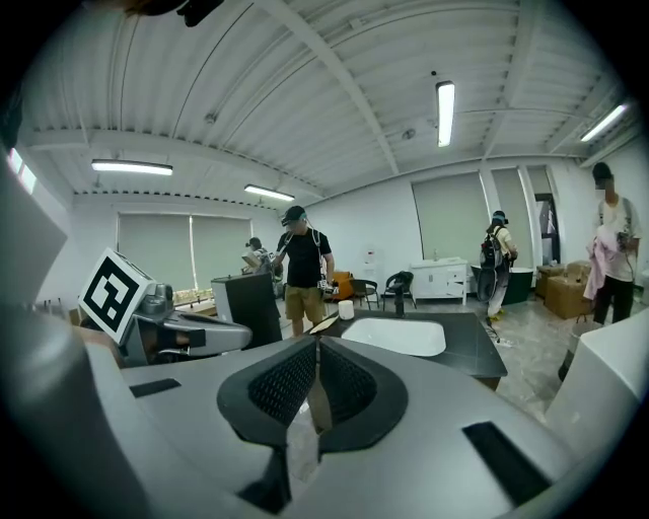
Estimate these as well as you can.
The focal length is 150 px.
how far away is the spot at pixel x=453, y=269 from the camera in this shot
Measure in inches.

Around 84.4 in.

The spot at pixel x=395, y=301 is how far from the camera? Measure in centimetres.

Roughly 75.8 cm.

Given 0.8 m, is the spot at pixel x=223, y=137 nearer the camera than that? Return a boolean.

false

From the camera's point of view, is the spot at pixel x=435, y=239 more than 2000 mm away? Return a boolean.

true

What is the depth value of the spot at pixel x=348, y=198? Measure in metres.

The spot at pixel x=348, y=198 sits about 3.585 m away.

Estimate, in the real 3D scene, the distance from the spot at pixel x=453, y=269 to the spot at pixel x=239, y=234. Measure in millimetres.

Somewhere around 5023 mm.

